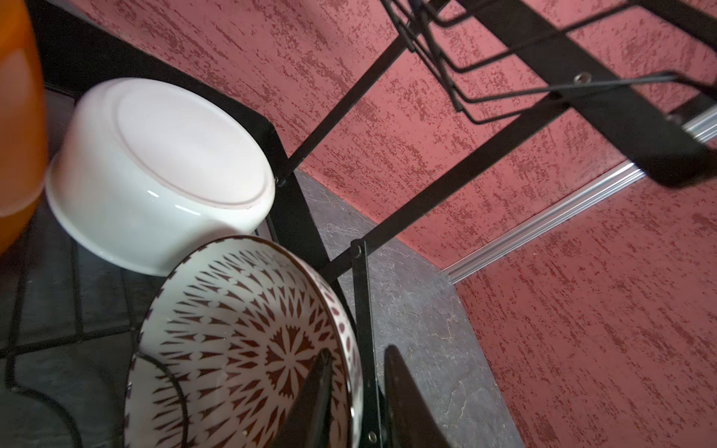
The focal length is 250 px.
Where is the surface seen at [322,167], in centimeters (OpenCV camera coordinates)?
(-5.4, -8.0, 42.7)

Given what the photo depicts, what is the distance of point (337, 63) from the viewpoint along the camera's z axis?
0.322 metres

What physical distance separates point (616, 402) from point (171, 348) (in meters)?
0.669

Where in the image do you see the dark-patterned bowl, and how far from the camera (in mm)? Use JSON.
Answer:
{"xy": [239, 333], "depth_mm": 134}

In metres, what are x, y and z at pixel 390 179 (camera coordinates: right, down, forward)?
(0.066, -0.066, 0.464)

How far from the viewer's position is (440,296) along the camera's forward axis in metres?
0.531

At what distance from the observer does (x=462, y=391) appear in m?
0.385

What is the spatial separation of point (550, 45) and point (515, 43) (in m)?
0.016

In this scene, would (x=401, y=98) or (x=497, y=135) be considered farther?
(x=401, y=98)

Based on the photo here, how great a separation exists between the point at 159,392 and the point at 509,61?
1.581 ft

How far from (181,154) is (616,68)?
0.584 metres

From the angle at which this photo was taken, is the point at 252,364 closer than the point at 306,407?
No

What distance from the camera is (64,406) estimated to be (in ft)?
0.358

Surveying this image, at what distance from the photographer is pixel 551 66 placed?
0.384 feet

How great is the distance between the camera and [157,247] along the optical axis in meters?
0.129

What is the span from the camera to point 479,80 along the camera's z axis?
1.194ft

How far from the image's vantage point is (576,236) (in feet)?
1.864

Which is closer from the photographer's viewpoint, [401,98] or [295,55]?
[295,55]
